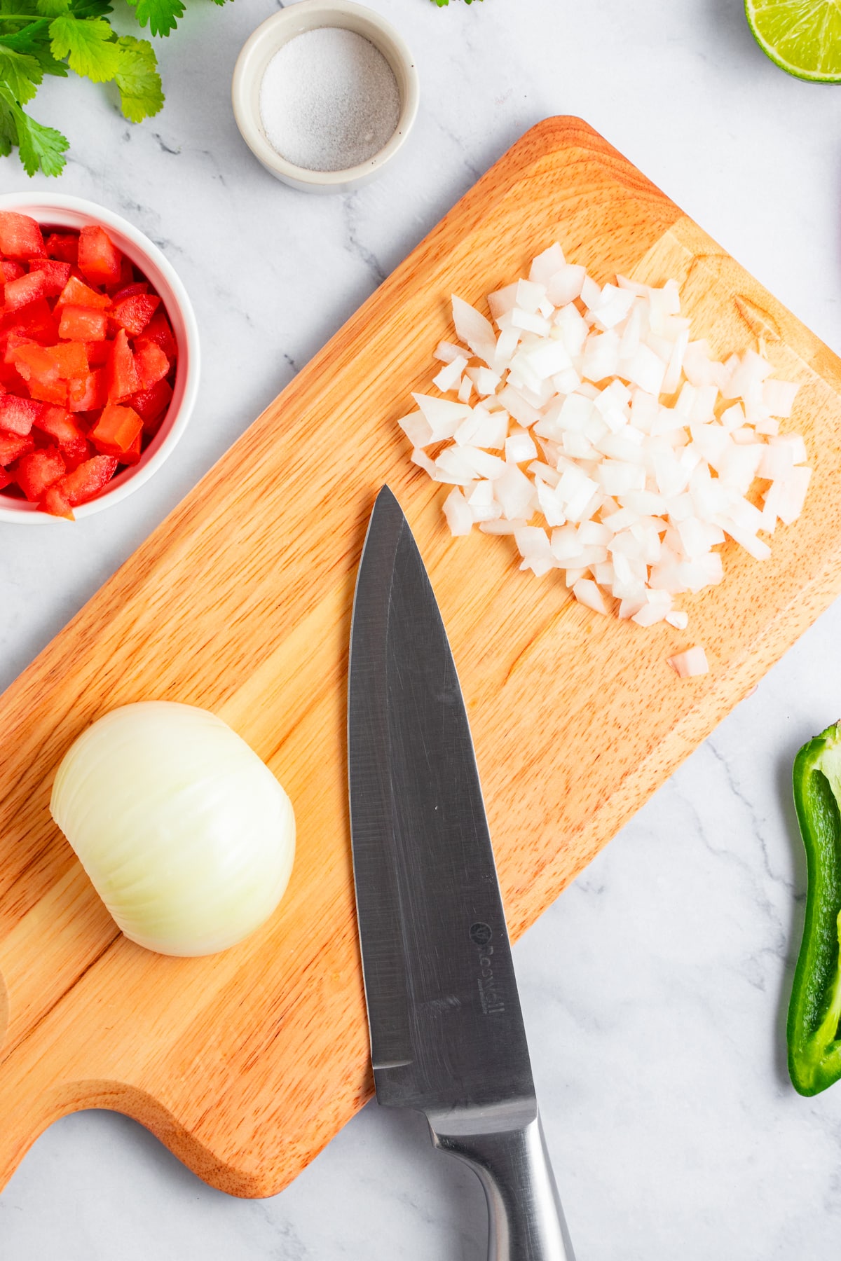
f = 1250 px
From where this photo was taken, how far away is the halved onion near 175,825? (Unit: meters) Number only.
0.375

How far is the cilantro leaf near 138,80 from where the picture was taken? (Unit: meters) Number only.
0.416

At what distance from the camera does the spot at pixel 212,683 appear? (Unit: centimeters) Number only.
41.3

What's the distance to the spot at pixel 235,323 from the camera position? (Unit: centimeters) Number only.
44.2

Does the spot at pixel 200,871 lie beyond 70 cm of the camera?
Nope

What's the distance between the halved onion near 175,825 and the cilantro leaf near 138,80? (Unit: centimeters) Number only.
24.5

